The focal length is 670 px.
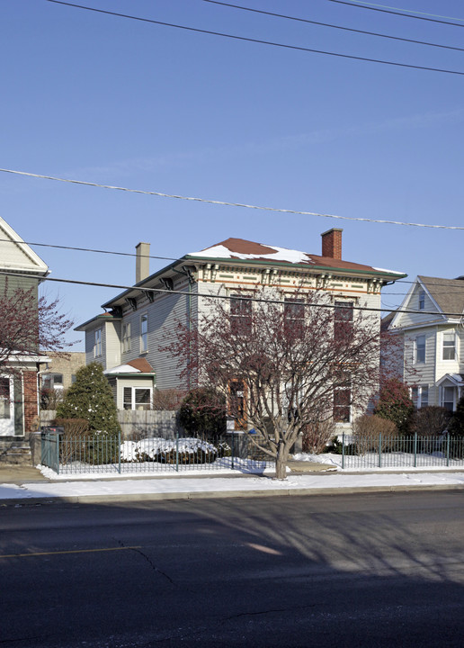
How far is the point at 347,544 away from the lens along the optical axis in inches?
415

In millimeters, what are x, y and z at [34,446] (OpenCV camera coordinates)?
(-6710, 4173, 22672)

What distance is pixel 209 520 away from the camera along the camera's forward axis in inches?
513

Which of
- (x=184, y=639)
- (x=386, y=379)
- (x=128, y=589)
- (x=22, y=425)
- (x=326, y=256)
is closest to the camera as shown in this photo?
(x=184, y=639)

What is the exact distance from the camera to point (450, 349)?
40312 mm

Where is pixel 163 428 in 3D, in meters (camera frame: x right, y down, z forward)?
(-2.74, 4.18, 26.59)

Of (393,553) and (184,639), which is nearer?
(184,639)

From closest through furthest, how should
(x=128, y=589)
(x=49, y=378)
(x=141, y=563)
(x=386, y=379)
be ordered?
1. (x=128, y=589)
2. (x=141, y=563)
3. (x=386, y=379)
4. (x=49, y=378)

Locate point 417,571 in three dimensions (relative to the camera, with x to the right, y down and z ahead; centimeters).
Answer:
(243, 325, 874)

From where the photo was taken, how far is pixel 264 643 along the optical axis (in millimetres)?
5984

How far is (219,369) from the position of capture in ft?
64.3

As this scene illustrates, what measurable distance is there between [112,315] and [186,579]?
31.7 m

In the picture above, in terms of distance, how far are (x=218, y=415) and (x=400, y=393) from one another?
928cm

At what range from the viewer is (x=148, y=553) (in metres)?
9.91

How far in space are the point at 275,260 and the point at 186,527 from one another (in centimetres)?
1918

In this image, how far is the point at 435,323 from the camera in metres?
39.8

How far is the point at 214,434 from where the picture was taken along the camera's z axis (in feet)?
83.3

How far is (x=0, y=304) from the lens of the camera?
1981 cm

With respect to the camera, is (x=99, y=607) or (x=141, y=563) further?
(x=141, y=563)

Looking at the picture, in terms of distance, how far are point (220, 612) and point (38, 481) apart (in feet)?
42.4

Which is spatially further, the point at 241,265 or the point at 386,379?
the point at 241,265

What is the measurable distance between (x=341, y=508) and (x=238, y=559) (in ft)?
19.3

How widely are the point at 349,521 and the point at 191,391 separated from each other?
486 inches
